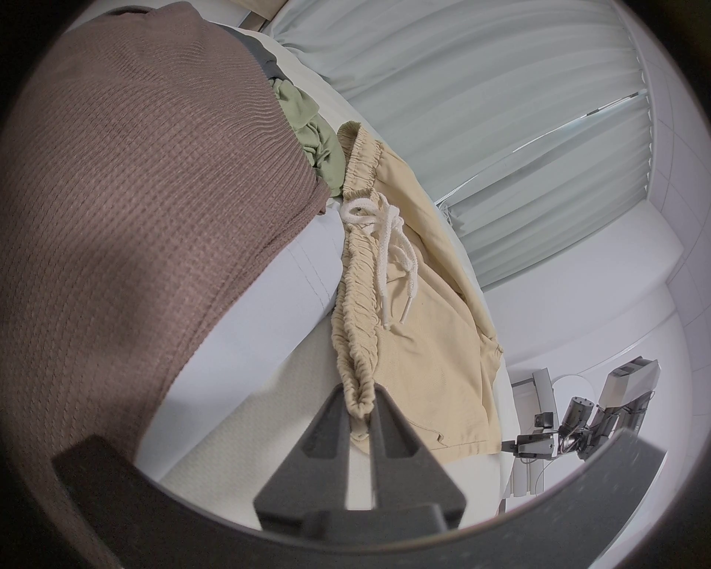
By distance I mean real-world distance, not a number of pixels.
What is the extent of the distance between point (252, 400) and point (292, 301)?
0.044 meters

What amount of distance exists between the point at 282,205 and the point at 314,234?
0.025 metres

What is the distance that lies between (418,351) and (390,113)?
115.9 centimetres

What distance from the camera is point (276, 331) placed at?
0.072 meters

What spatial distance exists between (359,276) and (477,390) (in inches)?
9.79

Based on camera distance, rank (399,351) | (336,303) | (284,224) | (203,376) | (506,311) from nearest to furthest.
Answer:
(203,376) → (284,224) → (336,303) → (399,351) → (506,311)

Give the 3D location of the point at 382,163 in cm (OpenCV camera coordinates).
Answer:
(2.6, -11.9, 16.9)

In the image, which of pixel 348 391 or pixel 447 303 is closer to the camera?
pixel 348 391

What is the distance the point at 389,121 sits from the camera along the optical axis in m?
0.828

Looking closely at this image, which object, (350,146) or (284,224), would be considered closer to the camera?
(284,224)

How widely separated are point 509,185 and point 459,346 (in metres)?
1.434

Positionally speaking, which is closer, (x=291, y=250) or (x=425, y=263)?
(x=291, y=250)

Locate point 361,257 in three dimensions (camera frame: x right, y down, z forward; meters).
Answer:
(0.004, -0.018, 0.123)

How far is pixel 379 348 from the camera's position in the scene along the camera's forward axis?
0.340 feet

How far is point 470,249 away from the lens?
5.152 feet

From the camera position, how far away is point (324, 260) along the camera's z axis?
99mm

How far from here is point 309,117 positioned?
0.130m

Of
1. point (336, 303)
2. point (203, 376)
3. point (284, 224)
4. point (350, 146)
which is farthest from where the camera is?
point (350, 146)

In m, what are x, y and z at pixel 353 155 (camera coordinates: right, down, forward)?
(-0.002, -0.127, 0.167)

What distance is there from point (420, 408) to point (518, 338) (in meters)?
2.385

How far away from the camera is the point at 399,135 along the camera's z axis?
2.901 feet

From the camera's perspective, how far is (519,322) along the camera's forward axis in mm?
1680

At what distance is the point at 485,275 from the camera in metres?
1.752
